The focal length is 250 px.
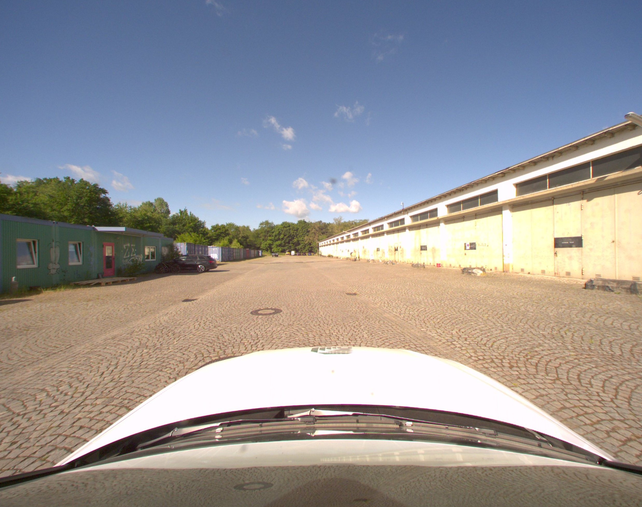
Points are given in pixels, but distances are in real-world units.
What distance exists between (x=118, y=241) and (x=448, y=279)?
19.7 metres

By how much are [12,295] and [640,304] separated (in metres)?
19.5

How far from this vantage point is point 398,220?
27716mm

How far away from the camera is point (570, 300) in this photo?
648cm

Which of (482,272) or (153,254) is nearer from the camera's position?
(482,272)

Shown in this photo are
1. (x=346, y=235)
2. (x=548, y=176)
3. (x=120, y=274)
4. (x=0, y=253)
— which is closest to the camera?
(x=0, y=253)

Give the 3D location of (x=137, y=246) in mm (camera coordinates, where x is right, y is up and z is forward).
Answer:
(-13383, 481, 18849)

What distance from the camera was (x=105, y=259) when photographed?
15.3 meters

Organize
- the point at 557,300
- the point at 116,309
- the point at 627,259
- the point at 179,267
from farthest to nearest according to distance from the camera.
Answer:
1. the point at 179,267
2. the point at 627,259
3. the point at 116,309
4. the point at 557,300

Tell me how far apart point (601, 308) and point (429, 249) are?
16.7 meters

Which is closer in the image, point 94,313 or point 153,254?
point 94,313

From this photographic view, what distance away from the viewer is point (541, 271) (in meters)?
11.9

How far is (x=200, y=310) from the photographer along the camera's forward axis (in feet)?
22.1

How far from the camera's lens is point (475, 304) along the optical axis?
669cm

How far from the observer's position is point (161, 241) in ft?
74.5

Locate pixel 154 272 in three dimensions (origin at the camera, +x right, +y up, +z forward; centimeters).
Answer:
(-1369, -155, 2114)

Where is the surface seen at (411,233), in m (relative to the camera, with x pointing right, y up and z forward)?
(9.14, 1.97, 24.86)

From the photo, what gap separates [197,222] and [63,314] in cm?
8111

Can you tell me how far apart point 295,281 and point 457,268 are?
1181 cm

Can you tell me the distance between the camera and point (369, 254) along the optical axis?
3837 cm

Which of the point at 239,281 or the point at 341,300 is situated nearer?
the point at 341,300

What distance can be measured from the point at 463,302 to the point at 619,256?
24.1 feet

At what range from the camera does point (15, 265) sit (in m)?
10.1
